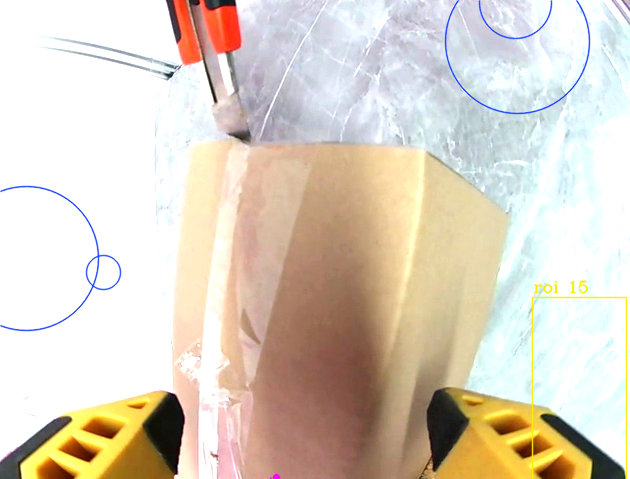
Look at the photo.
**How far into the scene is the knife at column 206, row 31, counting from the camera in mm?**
109

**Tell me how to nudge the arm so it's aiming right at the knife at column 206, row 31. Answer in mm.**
left 44; up 113

